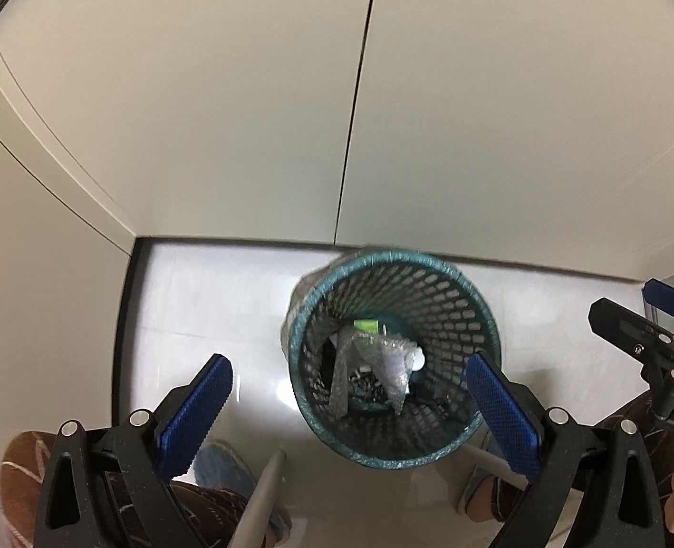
How long would a straight line from the spot at x=293, y=338 to the spot at x=495, y=405 be in centimeters?
=> 27.4 centimetres
depth from camera for the spot at x=594, y=204
(in centimeters)
=> 30.2 centimetres
How far apart, point to point, are the spot at x=438, y=471 and the spot at x=151, y=360 in centimeters?
=> 68.7 centimetres
Give the depth of the spot at x=495, y=405 relative to the camera. (in centimeters)
=> 8.1 centimetres
Quick one: depth of the spot at x=293, y=338 in centimeters?
=> 33.3 centimetres
Need depth of the spot at x=234, y=460 from the camera. (in centimeters)
=> 47.9 centimetres
Do you think the spot at x=438, y=471 or the spot at x=125, y=101 is closer to the camera?
=> the spot at x=125, y=101
Find the distance between the spot at x=151, y=360 and the camera. (in centimeters)
=> 54.6 centimetres
